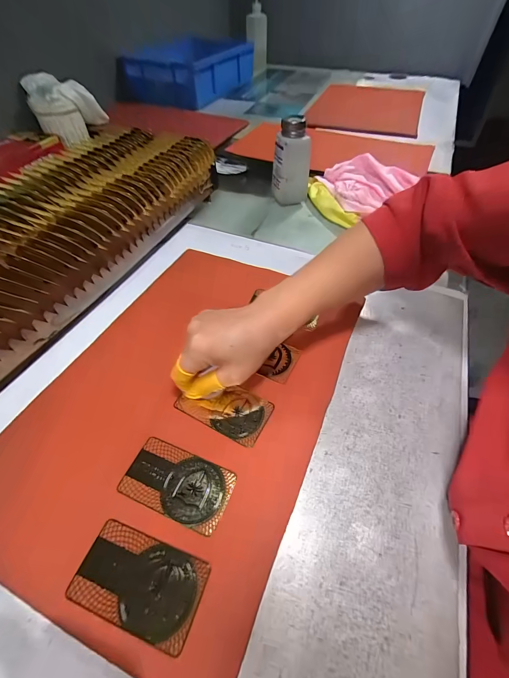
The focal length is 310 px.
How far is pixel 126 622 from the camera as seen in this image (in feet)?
0.633

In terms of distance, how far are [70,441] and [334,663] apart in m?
0.250

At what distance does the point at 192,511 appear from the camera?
0.233 m

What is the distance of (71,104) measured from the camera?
2.199ft

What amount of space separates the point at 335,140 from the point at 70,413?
793 mm

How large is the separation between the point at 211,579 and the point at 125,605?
56mm

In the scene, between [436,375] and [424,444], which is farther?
[436,375]

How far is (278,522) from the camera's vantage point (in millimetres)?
235

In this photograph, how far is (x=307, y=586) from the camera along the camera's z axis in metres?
0.211

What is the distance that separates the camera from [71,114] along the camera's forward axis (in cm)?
66.3

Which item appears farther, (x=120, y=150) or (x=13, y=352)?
(x=120, y=150)

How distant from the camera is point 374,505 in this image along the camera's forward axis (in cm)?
24.3

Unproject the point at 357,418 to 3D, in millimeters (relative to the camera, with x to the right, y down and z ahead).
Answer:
(98, 76, 291)

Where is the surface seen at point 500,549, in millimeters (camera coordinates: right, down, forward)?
(140, 120, 173)

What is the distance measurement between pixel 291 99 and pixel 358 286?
3.048 ft

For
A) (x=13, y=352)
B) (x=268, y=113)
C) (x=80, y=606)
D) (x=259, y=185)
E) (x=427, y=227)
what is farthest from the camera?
(x=268, y=113)

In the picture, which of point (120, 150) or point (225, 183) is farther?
point (225, 183)

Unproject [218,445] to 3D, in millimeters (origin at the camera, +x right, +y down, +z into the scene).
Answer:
(-31, 93, 265)

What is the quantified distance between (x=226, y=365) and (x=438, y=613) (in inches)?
8.79

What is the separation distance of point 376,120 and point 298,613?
1230mm

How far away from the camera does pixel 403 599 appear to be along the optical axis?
0.206 metres

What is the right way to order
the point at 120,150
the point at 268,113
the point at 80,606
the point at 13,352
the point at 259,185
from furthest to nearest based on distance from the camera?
the point at 268,113 > the point at 259,185 > the point at 120,150 > the point at 13,352 > the point at 80,606

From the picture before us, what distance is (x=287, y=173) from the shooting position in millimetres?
519
